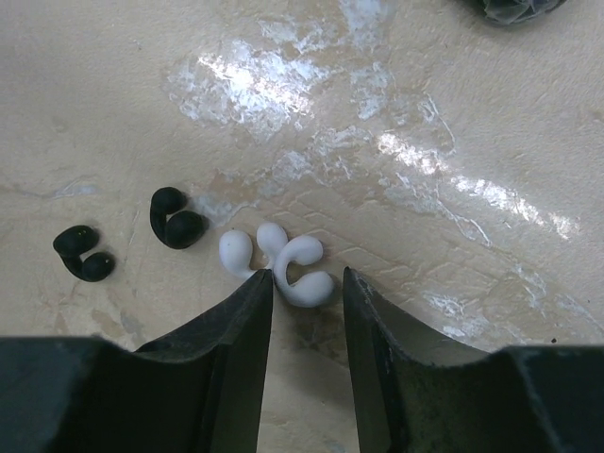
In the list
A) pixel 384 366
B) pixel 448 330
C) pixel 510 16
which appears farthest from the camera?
pixel 448 330

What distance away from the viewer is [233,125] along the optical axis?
157 millimetres

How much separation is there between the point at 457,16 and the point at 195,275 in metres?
0.148

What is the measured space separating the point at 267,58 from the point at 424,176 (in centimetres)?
7.9

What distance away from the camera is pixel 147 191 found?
16.7 centimetres

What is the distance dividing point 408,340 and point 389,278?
2.87 inches

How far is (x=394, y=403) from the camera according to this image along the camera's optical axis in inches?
2.41

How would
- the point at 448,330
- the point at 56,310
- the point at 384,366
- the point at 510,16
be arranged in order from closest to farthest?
the point at 384,366, the point at 510,16, the point at 448,330, the point at 56,310

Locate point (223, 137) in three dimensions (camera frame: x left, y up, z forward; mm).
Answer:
(37, 40, 158)

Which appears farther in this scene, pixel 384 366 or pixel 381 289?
pixel 381 289

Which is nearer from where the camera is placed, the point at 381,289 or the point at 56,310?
the point at 381,289

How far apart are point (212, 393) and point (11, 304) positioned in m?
0.185

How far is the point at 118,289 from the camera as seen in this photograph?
0.570 ft

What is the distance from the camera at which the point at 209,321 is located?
9.1 cm

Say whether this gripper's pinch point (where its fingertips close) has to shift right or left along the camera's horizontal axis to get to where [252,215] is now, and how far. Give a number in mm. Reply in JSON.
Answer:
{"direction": "left", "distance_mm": 23}

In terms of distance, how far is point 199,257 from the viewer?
16.5 cm

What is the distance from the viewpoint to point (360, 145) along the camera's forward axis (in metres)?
0.148

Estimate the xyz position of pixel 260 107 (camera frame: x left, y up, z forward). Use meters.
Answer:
(0.021, 0.052, 0.154)

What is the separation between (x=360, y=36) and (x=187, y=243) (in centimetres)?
10.9

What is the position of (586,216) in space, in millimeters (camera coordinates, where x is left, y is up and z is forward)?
(-101, 6, 134)

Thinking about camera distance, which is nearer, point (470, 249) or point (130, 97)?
point (470, 249)

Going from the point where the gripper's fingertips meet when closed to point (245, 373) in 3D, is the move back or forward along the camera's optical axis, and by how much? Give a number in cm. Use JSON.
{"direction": "back", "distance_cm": 6.0}

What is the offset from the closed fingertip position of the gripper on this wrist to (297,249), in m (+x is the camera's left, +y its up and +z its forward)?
(0.003, 0.011, 0.000)

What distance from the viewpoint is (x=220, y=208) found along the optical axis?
0.528 feet

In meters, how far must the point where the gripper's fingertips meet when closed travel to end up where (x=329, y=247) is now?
0.016

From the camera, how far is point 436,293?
147 millimetres

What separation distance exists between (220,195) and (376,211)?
2.62 inches
